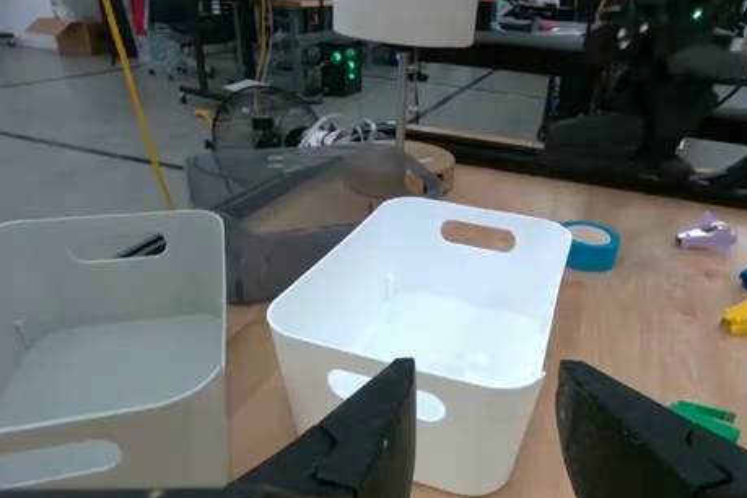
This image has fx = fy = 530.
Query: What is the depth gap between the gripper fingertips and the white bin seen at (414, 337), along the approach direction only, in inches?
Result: 9.8
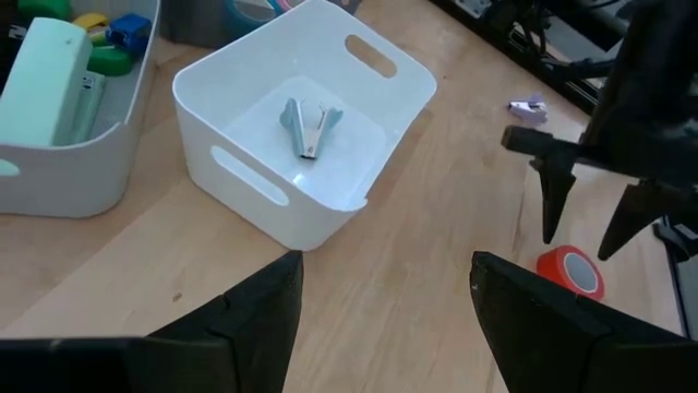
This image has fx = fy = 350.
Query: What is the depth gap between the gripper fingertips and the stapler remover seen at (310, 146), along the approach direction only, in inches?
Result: 8.0
